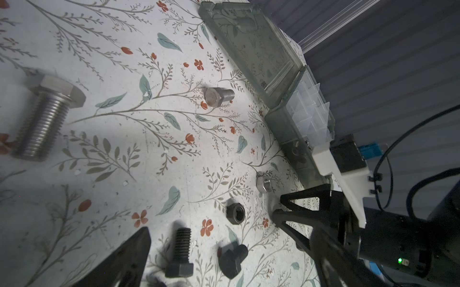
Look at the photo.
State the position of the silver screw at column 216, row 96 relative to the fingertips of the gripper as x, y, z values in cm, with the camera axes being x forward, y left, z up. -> (11.7, 1.7, 10.9)
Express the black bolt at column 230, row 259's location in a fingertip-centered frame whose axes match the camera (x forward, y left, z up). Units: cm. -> (6.8, -0.1, -5.8)
